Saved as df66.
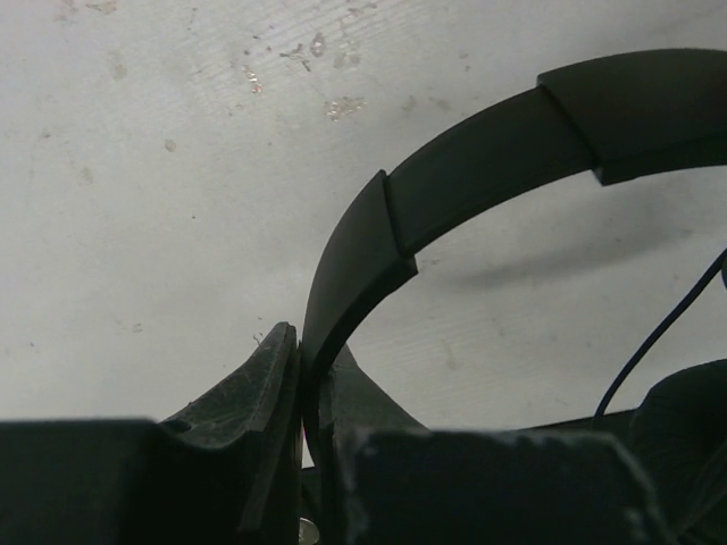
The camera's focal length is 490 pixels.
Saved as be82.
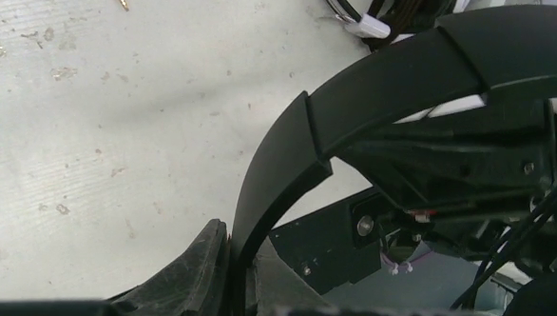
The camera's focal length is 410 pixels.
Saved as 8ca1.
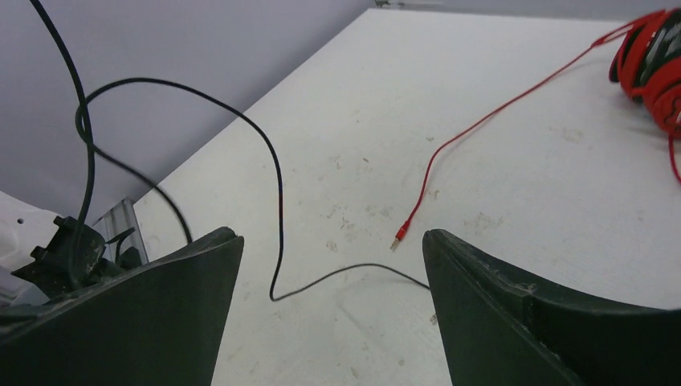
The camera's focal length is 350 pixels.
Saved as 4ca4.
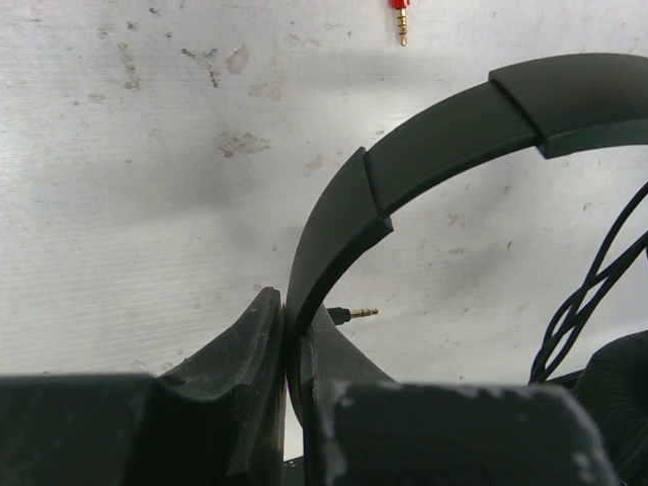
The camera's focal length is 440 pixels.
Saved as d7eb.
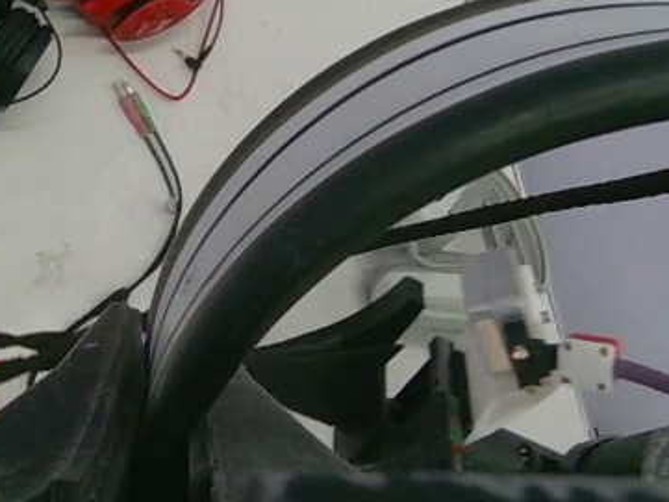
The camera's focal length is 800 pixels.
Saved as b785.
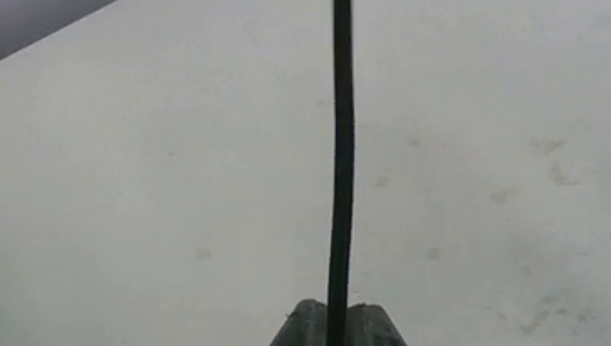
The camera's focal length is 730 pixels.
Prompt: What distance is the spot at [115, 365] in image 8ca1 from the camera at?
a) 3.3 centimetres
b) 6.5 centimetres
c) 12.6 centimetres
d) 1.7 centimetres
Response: b

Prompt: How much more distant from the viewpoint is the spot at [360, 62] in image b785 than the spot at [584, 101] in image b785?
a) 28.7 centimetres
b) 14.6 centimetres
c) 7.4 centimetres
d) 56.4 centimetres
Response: c

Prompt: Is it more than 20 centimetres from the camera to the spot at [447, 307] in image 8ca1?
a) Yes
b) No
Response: b

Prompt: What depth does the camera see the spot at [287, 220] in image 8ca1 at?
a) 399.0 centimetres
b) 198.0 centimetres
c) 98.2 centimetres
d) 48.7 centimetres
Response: d

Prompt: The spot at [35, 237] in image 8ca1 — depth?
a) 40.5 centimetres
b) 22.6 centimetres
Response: a

